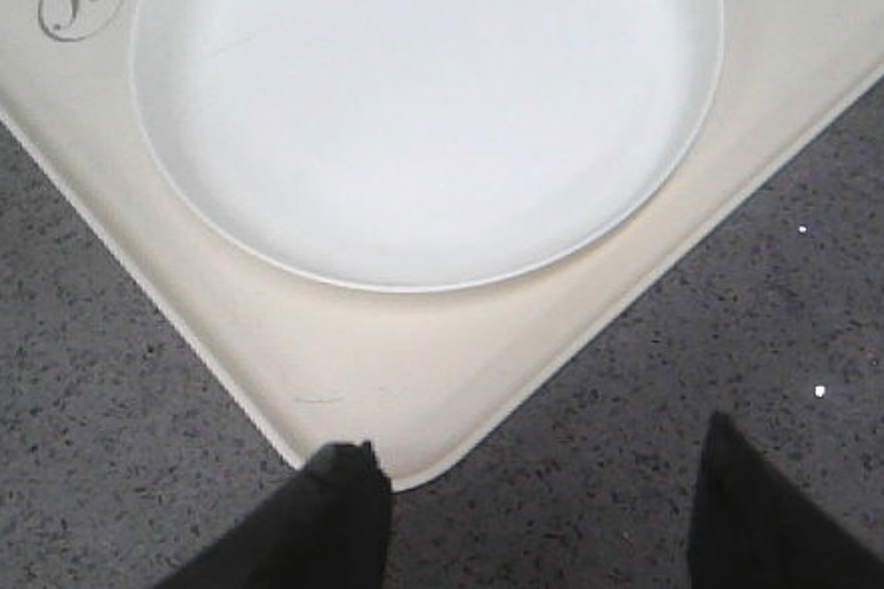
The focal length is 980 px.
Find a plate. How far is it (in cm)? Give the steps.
Position in the image: (421, 69)
Edge pixels: (131, 72), (718, 72)
Apparent size = 718 - 131 = 587 px
Actual size ≈ 18.1 cm
Distance = focal length * actual size / apparent size = 980 * 18.1 / 587 = 30.2 cm
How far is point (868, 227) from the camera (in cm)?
29.7
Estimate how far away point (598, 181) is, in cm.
30.1
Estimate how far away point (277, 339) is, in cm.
28.9
